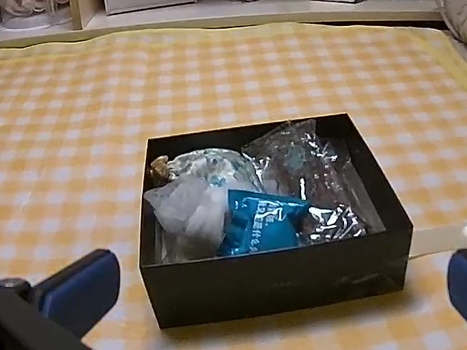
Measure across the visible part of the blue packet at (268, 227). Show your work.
Actual size ~ 5.4 cm
Edge pixels: (227, 222), (299, 232)
Size in pixels = sqrt((299 - 227)**2 + (232 - 222)**2) = 73 px
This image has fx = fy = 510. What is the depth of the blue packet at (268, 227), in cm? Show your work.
Depth = focal length * actual size / size in pixels = 510 * 5.4 / 73 = 37.7 cm
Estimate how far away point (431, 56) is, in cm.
75.3
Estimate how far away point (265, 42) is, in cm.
78.8
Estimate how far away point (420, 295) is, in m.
0.374
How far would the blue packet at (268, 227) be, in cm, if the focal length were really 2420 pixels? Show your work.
Depth = focal length * actual size / size in pixels = 2420 * 5.4 / 73 = 179.0 cm
